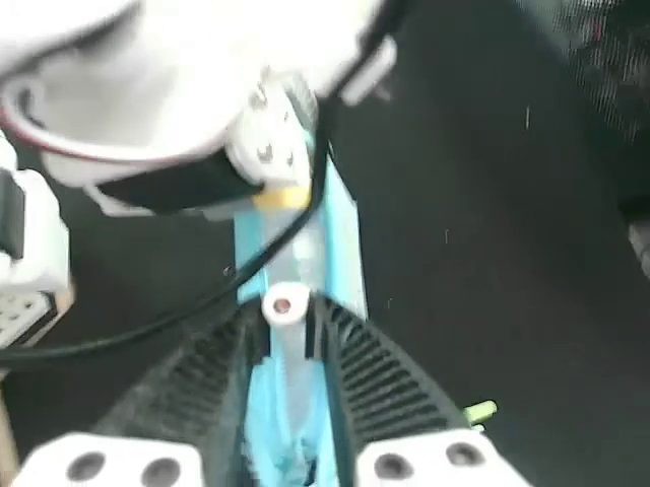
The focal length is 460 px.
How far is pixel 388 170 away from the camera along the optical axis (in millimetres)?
401

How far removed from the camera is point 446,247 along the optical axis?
0.40 meters

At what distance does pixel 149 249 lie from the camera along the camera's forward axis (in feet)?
1.06

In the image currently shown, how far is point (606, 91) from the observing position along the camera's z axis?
1.605 feet

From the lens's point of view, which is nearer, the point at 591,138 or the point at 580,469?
the point at 580,469

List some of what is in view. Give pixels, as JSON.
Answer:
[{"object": "pouch", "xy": [341, 245]}]

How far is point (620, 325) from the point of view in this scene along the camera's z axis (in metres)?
0.44

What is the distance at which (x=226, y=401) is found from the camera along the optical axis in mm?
90

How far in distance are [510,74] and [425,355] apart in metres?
0.30

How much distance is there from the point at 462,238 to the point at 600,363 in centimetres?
17.1

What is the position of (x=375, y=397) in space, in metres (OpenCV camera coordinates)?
(0.011, 0.032, 0.091)

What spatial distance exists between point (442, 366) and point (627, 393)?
0.19 metres

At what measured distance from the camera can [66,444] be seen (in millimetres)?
75

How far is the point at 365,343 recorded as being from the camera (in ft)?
0.35

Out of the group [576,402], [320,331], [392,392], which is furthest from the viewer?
[576,402]

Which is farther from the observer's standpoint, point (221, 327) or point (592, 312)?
point (592, 312)

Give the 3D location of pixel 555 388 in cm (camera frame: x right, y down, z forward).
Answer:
(20.2, 13.0, 39.6)

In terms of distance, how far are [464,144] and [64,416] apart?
383 millimetres
